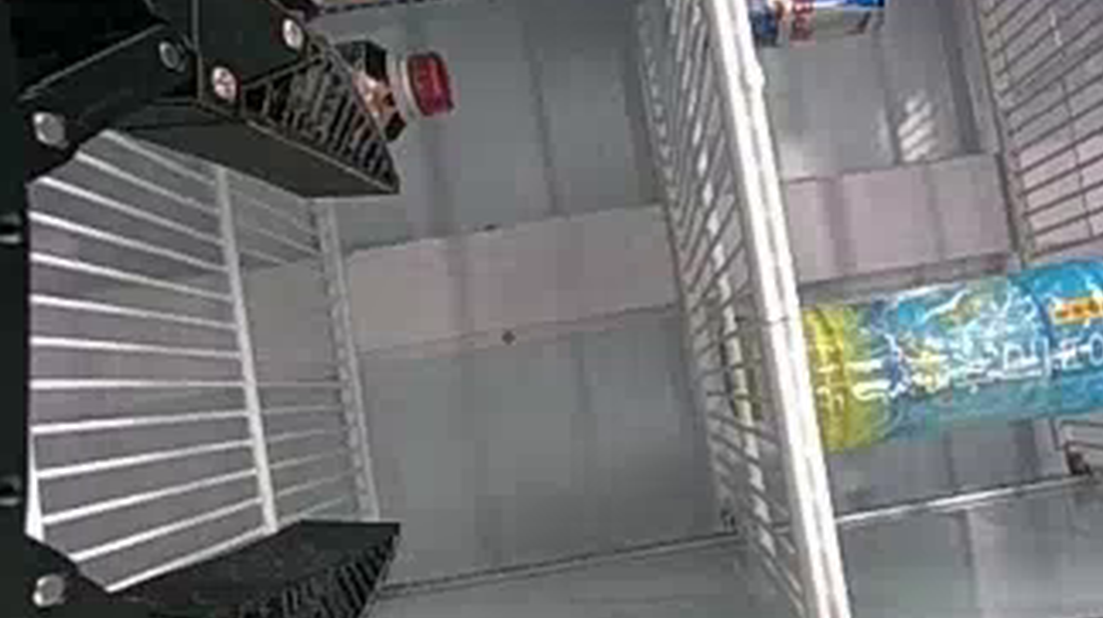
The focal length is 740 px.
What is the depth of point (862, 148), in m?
0.632
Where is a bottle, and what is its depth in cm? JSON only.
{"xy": [1043, 343], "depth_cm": 30.3}
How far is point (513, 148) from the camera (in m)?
0.629
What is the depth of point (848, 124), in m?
0.634
